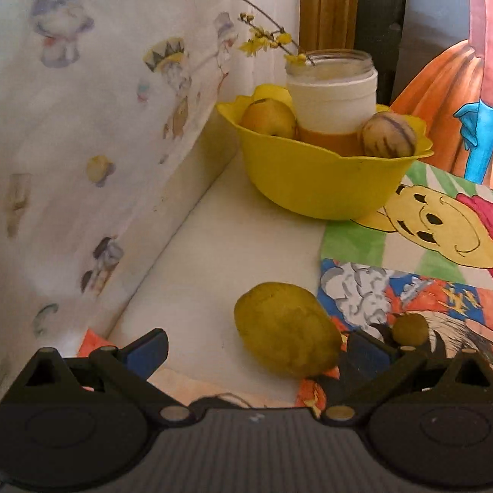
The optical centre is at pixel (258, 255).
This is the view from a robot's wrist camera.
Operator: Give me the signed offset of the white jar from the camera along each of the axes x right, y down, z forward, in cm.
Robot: [6.0, -13.3, 18.4]
